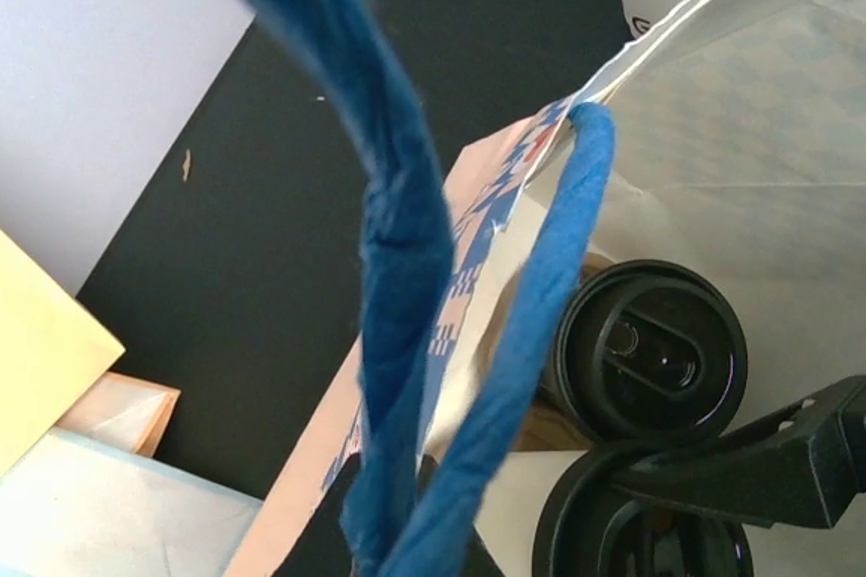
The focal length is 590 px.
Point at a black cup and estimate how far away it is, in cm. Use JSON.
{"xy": [624, 567], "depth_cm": 19.5}
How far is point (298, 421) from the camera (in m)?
0.455
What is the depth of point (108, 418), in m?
0.499
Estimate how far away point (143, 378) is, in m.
0.535
